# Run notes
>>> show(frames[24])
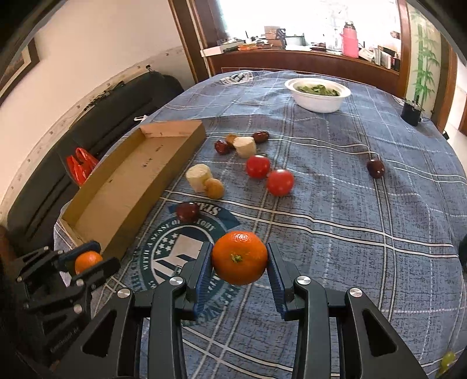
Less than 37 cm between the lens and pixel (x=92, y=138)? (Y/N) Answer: N
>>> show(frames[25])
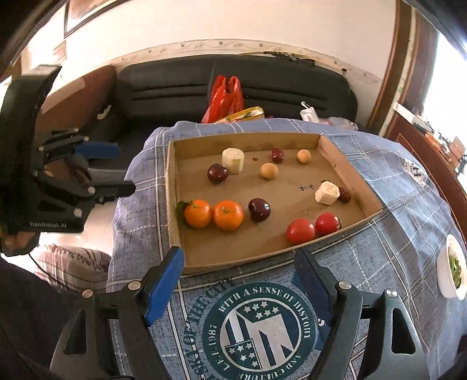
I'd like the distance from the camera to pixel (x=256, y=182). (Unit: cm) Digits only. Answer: 27.1
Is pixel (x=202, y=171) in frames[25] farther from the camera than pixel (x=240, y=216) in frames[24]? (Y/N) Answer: Y
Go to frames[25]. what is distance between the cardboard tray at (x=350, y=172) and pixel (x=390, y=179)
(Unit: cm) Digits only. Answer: 17.9
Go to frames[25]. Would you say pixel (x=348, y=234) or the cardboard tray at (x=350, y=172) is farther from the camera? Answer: cardboard tray at (x=350, y=172)
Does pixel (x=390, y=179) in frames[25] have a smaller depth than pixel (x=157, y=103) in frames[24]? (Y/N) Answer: Y
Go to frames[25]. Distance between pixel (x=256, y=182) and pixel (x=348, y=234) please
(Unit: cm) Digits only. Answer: 16.2
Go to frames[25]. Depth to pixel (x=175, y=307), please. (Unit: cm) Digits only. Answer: 15.5
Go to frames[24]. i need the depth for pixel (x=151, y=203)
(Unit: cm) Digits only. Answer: 23.6
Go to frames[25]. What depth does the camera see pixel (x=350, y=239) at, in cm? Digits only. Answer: 22.1
